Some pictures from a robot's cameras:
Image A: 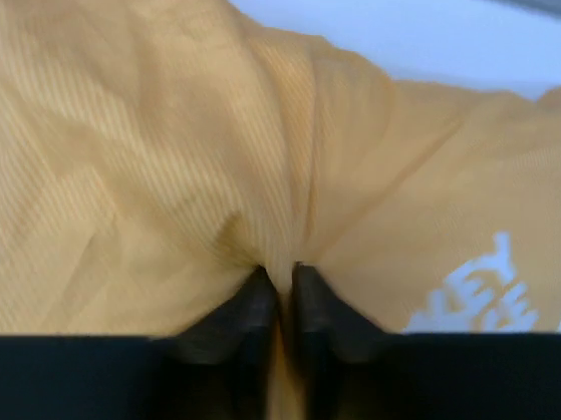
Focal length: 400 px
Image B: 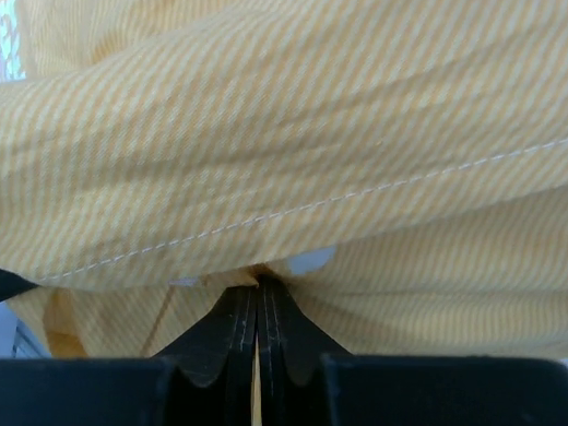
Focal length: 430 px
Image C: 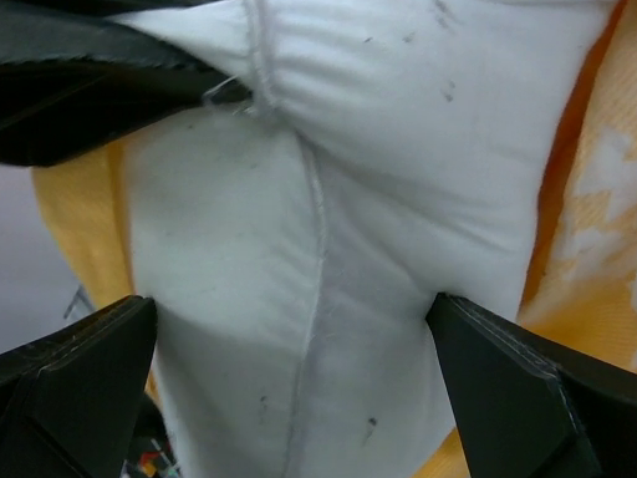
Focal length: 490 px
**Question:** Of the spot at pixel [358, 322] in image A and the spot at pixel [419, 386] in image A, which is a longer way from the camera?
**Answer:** Looks like the spot at pixel [358, 322] in image A.

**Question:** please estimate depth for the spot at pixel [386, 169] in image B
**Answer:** The depth is 8.9 centimetres.

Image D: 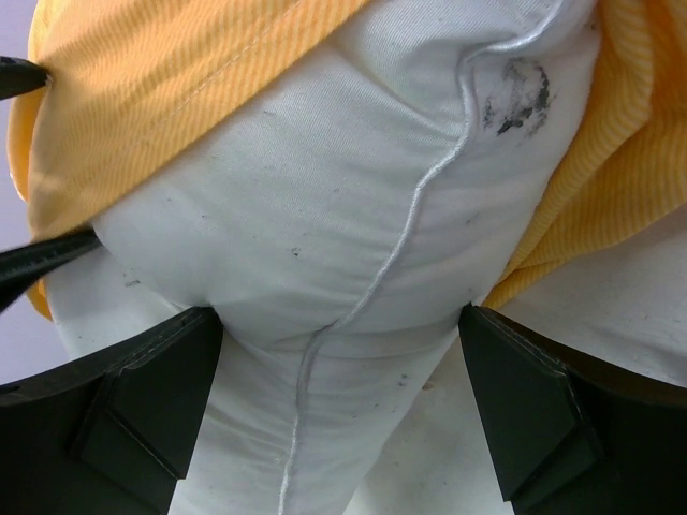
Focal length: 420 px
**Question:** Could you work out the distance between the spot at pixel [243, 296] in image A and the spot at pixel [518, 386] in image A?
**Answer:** roughly 8.0 centimetres

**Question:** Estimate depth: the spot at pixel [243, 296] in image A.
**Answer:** 10.3 centimetres, roughly.

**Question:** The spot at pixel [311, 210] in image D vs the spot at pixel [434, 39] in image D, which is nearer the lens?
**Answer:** The spot at pixel [434, 39] in image D.

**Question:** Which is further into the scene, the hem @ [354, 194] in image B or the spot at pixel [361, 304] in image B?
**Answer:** The spot at pixel [361, 304] in image B is more distant.

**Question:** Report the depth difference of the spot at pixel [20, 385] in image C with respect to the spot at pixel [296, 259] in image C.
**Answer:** Roughly -4.9 centimetres.

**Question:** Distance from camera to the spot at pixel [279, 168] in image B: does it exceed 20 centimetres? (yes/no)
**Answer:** No.

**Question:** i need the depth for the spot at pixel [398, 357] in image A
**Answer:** Depth: 3.1 centimetres.

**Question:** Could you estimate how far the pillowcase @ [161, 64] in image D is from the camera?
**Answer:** Close to 10.7 centimetres.

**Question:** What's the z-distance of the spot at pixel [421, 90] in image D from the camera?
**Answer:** It's roughly 8.8 centimetres from the lens.

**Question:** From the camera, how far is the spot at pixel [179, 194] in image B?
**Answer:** Its depth is about 8.9 centimetres.

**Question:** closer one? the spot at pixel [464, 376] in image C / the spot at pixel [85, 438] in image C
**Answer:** The spot at pixel [85, 438] in image C, by the look of it.

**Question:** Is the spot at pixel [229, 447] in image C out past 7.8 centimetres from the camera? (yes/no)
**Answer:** Yes.

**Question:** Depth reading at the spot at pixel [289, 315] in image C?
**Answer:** About 12.8 centimetres from the camera.

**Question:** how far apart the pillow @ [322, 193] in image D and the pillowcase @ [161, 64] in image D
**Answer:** That's roughly 5.4 centimetres.

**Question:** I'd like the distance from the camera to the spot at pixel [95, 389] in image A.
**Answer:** Estimated at 2.9 centimetres.

